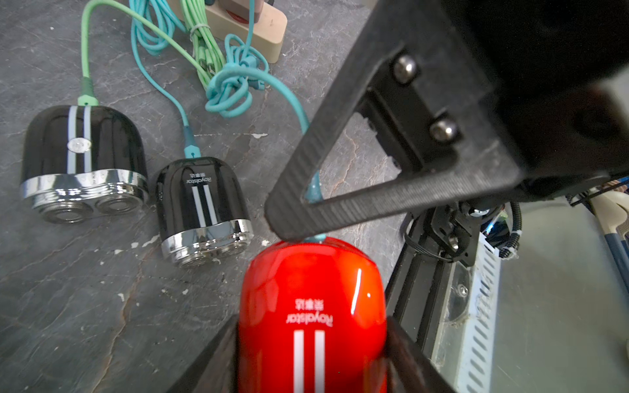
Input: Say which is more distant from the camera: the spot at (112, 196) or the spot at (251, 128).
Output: the spot at (251, 128)
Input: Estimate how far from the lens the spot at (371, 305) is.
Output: 7.6 centimeters
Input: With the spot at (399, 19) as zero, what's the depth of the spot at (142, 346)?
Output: 7.0 centimeters
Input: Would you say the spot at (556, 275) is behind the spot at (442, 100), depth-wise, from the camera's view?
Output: yes
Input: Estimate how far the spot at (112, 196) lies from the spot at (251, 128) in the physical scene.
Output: 12.7 centimeters
